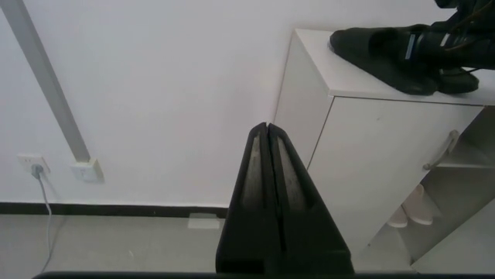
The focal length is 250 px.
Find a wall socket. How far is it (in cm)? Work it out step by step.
Location: (28, 159)
Endpoints: (19, 162), (45, 163)
Size in the image = √((45 - 19)² + (163 - 162)²) = 26 px
True size ≈ 6.7 cm
Distance = focal length · true size / size in the image = 250 · 6.7 / 26 = 64.4 cm
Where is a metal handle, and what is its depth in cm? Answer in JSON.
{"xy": [454, 134], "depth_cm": 37.2}
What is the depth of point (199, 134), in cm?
66.3
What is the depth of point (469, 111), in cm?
35.2
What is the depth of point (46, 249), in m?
0.764
